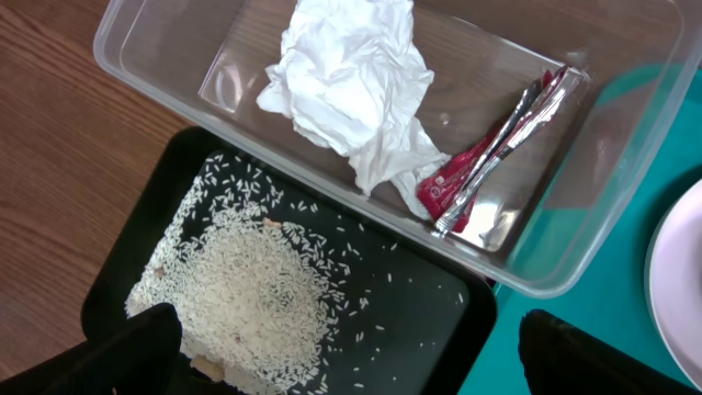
Along the camera's viewing axis, the point at <81, 247> is 32.5 centimeters out.
The picture puts the point at <160, 373> at a depth of 8.6 centimeters.
In camera coordinates, the point at <145, 113> has a depth of 32.6 centimeters.
The point at <81, 247> lies at a distance from the point at <611, 74> of about 47.2 centimeters.
For the point at <87, 335> versus the point at <71, 233>, closer to the camera is the point at <87, 335>.
